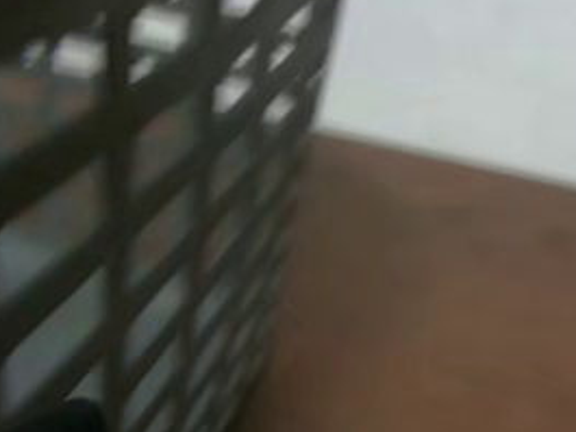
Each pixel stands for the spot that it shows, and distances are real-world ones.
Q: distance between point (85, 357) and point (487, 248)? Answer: about 39.8 cm
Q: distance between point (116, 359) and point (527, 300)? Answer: about 35.1 cm
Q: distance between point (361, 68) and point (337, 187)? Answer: about 11.8 cm
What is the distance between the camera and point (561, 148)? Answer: about 58.0 cm
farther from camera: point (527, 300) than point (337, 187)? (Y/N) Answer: N
